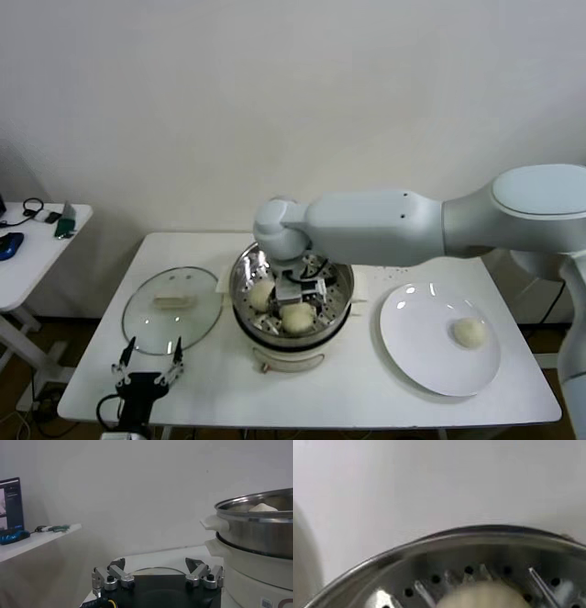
Along the camera's viewing axis, the spot at 303,555 is 16.5 in out.
The estimated distance from the spot at 327,569 to the spot at 303,555 is 1.4 in.
From the viewpoint of this photo, the spot at 327,569 is 16.3 in away.
Between the spot at 419,529 and the spot at 444,593, the one lying at greater depth is the spot at 419,529.
From the viewpoint of this photo, the spot at 351,512 is 16.1 in away.
Seen from the camera, the spot at 373,469 lies at a depth of 15.9 in.
